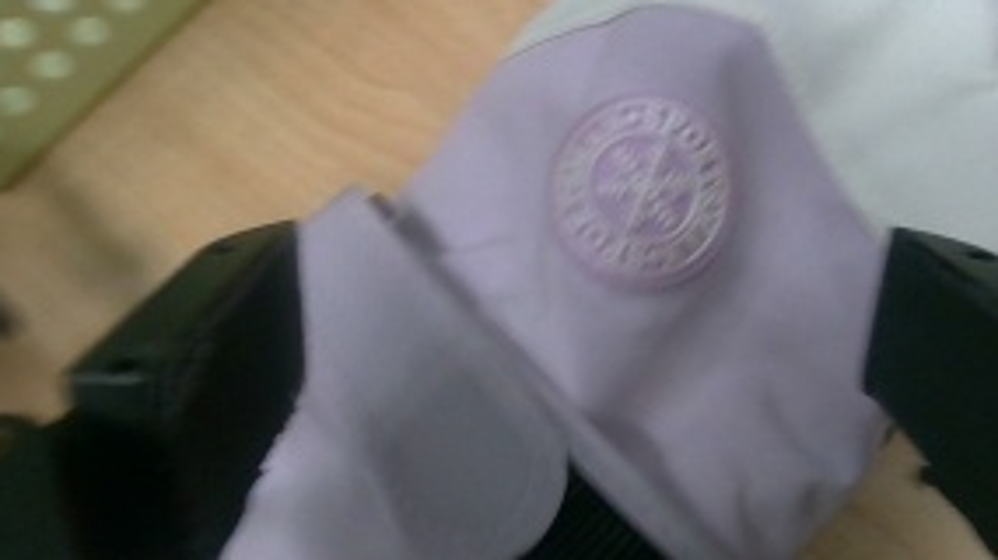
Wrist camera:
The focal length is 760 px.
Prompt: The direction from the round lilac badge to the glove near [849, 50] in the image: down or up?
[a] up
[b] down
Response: a

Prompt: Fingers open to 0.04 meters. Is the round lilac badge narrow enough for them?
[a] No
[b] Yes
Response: b

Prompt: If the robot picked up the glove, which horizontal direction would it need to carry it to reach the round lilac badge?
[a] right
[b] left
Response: b

